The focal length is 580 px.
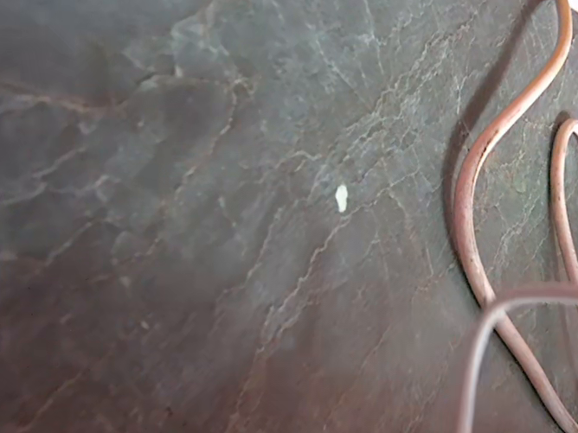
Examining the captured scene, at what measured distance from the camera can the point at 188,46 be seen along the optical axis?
0.460 feet

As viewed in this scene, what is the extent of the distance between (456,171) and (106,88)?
0.442ft

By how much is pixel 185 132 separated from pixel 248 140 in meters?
0.017

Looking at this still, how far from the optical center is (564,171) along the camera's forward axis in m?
0.299

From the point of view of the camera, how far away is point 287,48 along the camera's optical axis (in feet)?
0.528

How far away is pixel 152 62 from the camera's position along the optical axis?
134 mm

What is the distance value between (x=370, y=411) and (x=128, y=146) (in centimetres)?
9.8

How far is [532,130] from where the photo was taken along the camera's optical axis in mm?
271

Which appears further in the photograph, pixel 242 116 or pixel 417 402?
pixel 417 402

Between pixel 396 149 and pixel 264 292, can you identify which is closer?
pixel 264 292

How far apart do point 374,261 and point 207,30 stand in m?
0.078

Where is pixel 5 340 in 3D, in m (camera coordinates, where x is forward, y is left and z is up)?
(0.111, 0.045, -0.019)

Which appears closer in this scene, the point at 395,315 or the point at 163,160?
the point at 163,160

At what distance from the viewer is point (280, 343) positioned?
15.1 cm

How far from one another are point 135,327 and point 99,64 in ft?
0.160

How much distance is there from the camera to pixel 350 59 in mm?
178

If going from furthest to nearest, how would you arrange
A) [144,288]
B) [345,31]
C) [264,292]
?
[345,31] > [264,292] > [144,288]

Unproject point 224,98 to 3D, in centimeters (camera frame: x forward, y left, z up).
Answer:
(14.5, 1.4, 2.6)

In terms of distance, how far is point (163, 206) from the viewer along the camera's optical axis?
13.3cm

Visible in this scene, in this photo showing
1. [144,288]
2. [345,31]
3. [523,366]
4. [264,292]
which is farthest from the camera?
[523,366]

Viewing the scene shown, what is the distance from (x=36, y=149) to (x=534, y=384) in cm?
21.6

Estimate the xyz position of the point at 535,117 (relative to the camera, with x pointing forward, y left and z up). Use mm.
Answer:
(274, -124, 47)

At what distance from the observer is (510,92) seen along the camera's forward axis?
256mm
